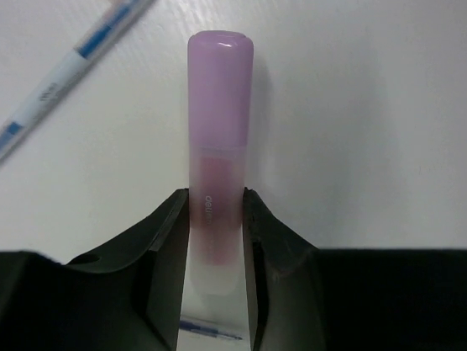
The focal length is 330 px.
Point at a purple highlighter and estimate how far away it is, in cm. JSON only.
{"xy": [221, 55], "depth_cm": 11.2}
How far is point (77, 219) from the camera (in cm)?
18.5
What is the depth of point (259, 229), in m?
0.098
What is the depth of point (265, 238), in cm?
9.0
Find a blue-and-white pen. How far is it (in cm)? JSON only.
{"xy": [59, 82], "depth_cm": 15.8}
